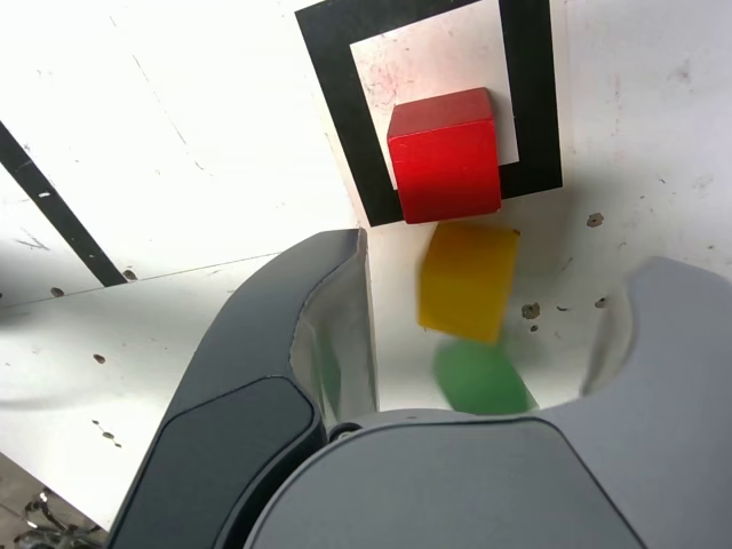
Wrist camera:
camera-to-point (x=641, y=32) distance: 6.8 inches
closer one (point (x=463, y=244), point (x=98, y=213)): point (x=463, y=244)
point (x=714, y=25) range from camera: 6.6 inches
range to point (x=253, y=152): 8.8 inches
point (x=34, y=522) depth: 93.4 inches
